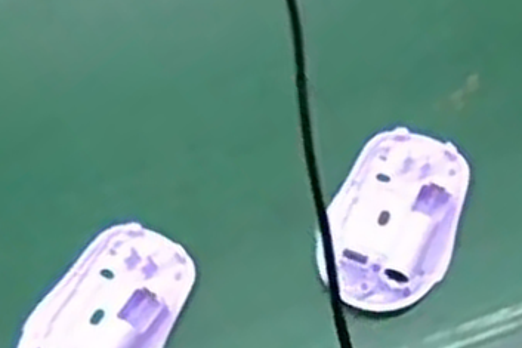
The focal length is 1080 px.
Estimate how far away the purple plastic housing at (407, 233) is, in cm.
52.7
